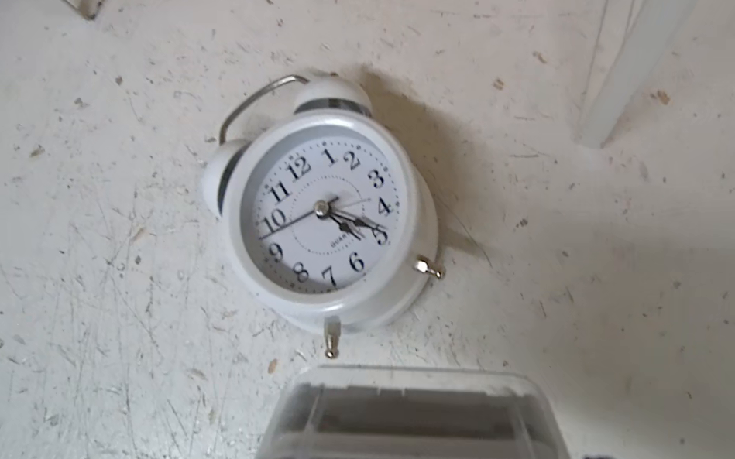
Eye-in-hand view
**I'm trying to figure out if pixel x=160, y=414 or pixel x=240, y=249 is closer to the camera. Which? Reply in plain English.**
Pixel x=240, y=249.

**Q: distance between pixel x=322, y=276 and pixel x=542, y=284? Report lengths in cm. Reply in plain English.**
Close to 10.0 centimeters.

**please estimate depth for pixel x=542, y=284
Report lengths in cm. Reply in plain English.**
It's about 23.3 centimeters away.

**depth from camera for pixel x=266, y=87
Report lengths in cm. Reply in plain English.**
27.3 centimeters from the camera.

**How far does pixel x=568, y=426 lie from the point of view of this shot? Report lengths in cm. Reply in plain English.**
Close to 22.0 centimeters.

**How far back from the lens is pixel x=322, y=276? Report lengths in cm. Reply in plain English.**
Somewhere near 20.9 centimeters.

